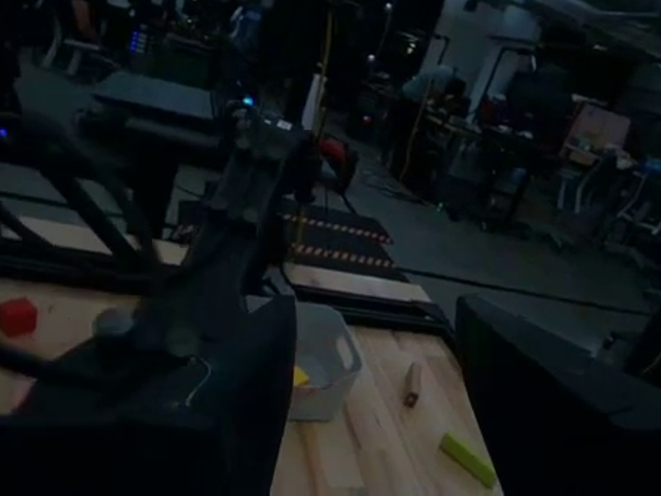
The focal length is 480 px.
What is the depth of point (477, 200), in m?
4.924
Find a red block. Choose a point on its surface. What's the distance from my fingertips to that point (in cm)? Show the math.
Where the fingertips would meet: at (379, 314), depth ≈ 10.9 cm
Red block: at (15, 310), depth ≈ 54.0 cm
Ahead = object depth - fingertip depth = 54.0 - 10.9 = 43.1 cm
Right of the fingertips ≈ -37.1 cm
Down from the fingertips ≈ 7.0 cm
Total distance = √(ahead² + right² + down²) = √(43.1² + (-37.1)² + 7.0²) = 57.3 cm
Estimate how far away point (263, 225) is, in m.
0.327
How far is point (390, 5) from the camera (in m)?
5.190
